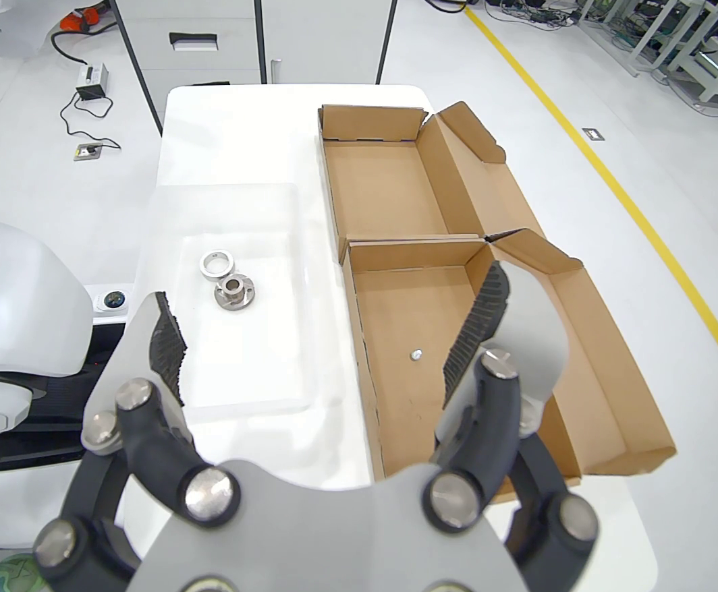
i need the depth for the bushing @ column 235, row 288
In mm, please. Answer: It's roughly 446 millimeters from the lens.
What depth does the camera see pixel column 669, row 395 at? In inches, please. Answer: Maybe 51.8 inches.
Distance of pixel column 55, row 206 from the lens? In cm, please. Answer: Roughly 128.7 centimeters.
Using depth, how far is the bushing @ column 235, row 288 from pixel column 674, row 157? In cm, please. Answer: ~300.6 centimeters
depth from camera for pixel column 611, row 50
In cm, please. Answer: It's about 278.0 centimeters away.
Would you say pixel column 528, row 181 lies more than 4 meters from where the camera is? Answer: No.
